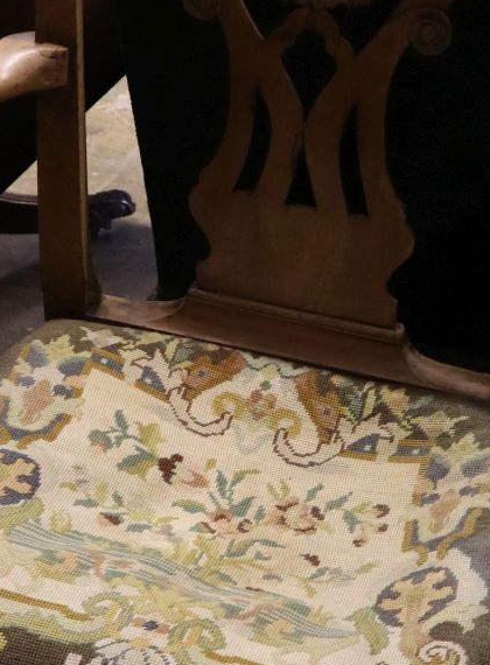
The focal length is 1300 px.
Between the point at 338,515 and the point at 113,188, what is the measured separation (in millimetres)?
1388

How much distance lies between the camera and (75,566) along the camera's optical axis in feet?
3.13

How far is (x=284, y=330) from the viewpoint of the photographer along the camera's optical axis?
1.18 meters

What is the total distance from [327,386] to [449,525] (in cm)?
20

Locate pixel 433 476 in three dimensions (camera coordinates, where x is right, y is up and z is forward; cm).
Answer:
(15, -12, 105)

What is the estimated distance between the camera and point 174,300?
4.36 ft

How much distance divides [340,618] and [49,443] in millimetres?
291

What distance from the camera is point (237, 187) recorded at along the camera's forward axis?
48.7 inches

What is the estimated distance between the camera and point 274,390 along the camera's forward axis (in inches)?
44.7

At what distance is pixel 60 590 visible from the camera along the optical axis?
3.04 ft

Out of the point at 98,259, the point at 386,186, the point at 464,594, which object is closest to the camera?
the point at 464,594

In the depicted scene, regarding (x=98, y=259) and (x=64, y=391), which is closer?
(x=64, y=391)

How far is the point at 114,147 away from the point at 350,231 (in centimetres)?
137

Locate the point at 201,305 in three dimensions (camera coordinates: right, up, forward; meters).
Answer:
(-0.04, 0.03, 1.21)

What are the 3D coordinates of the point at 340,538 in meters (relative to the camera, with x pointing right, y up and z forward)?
(0.07, -0.16, 1.01)

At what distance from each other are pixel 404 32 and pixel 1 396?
449 millimetres

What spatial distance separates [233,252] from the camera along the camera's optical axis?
1.18m

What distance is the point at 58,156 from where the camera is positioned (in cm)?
115

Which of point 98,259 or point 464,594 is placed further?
point 98,259

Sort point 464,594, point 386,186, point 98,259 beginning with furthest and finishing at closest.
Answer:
point 98,259, point 386,186, point 464,594

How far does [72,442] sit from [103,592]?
0.18 m

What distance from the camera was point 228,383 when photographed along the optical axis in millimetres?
1143

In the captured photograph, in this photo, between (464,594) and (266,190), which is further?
(266,190)
